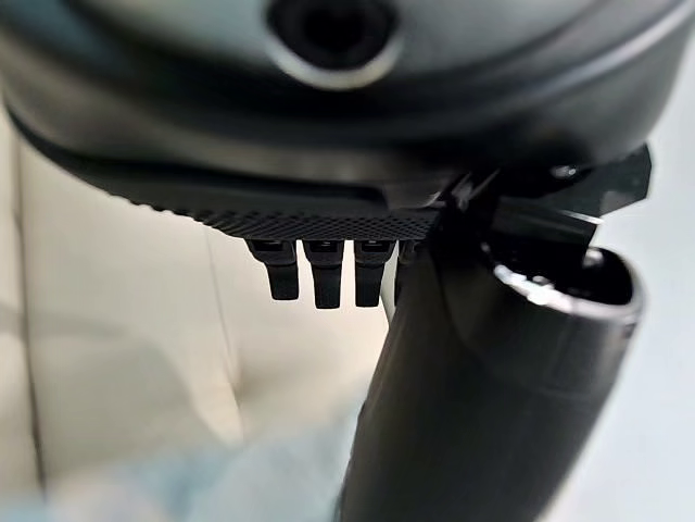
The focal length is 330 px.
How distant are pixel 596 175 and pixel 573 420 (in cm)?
4.9

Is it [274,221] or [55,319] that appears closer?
[274,221]

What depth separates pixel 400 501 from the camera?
0.299ft

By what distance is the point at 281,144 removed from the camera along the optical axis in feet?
0.174

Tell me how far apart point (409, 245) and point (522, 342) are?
0.058 metres

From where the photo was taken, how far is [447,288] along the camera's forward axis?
6.9 centimetres

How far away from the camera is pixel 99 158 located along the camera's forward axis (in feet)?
0.184

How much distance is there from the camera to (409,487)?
0.086 meters

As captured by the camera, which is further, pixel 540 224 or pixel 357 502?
pixel 357 502

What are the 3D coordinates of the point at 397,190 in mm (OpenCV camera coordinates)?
(7, -17, 66)

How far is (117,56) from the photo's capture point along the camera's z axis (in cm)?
4.3

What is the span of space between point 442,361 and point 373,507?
6.1cm

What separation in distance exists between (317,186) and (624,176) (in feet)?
0.193

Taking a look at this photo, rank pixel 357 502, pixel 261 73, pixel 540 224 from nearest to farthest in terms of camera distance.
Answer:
1. pixel 261 73
2. pixel 540 224
3. pixel 357 502

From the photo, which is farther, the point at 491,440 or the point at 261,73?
the point at 491,440

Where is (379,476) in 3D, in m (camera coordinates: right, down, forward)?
(0.005, 0.058, 0.094)

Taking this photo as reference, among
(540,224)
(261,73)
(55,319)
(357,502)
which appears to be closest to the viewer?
(261,73)

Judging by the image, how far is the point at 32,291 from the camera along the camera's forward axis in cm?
32.7

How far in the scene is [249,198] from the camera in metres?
0.064

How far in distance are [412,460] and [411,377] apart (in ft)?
0.071

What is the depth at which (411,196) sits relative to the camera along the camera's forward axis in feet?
0.226

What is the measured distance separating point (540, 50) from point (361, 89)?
0.079ft

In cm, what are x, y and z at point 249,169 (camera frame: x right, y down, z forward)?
(-2.0, -1.8, 5.8)
